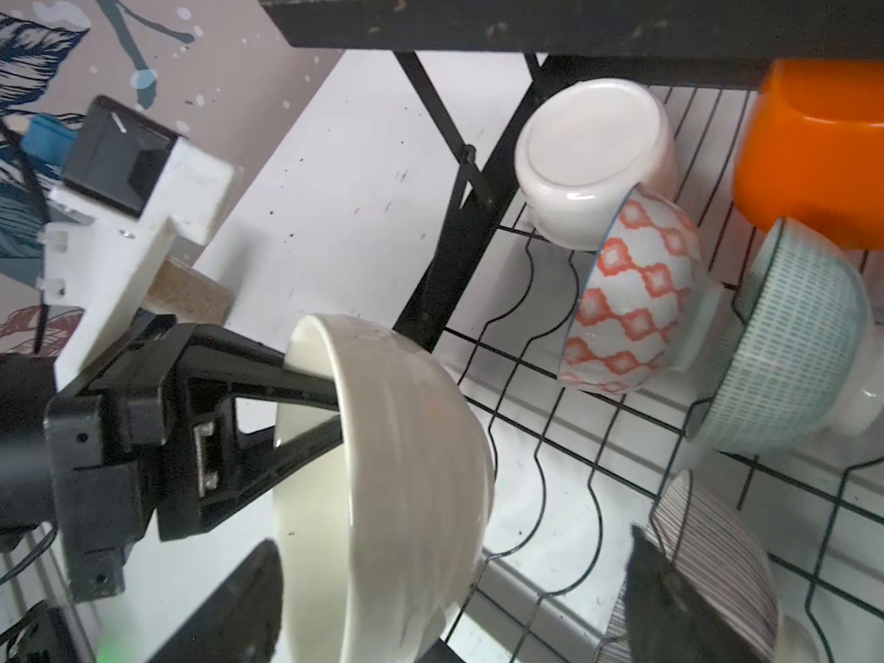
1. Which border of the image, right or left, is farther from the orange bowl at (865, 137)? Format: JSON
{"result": "left"}
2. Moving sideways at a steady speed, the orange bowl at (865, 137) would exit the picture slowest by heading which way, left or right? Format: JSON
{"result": "left"}
